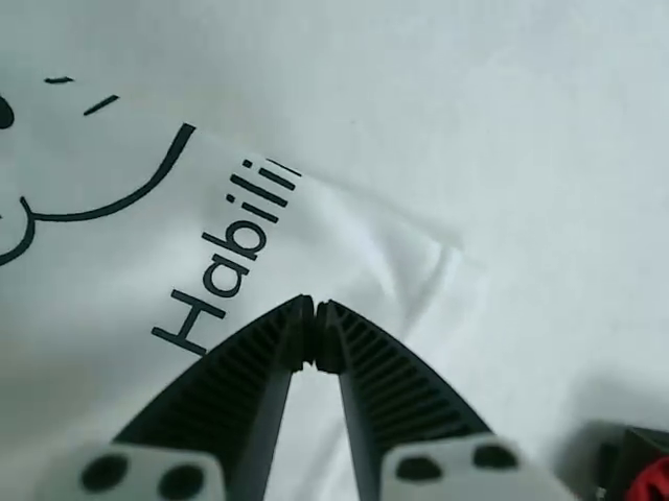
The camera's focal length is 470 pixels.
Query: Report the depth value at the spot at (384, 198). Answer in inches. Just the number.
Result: 6.7
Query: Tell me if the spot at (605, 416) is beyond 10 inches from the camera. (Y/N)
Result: N.
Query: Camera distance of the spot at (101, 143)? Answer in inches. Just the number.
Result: 6.1
